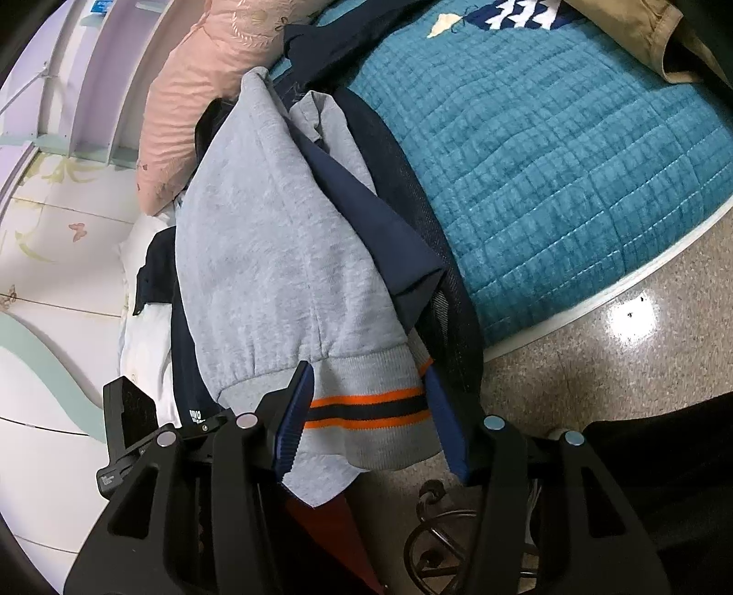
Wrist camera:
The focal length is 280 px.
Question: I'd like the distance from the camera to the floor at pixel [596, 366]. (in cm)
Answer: 37.2

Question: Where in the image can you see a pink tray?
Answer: Not in view

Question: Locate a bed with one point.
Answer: [573, 183]

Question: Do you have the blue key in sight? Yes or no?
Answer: No

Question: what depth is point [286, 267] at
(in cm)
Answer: 14.5

